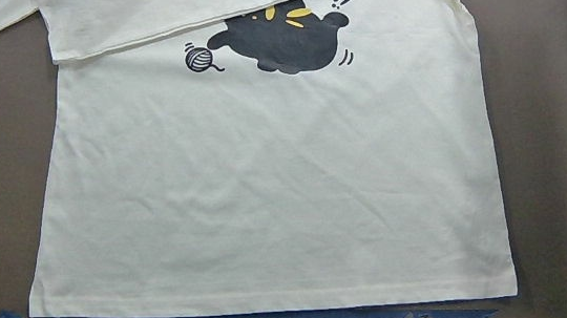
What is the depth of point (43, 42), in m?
0.86
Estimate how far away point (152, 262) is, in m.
0.77
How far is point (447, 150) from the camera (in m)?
0.81
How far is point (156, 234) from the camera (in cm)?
78.3
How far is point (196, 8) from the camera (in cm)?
86.8
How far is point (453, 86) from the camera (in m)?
0.84
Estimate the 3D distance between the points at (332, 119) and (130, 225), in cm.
24.7
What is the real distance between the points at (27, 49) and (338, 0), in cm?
37.0
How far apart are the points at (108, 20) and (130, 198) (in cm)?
21.1
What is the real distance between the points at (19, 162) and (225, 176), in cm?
23.0
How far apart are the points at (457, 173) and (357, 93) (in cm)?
14.1
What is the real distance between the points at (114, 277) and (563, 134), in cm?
51.3
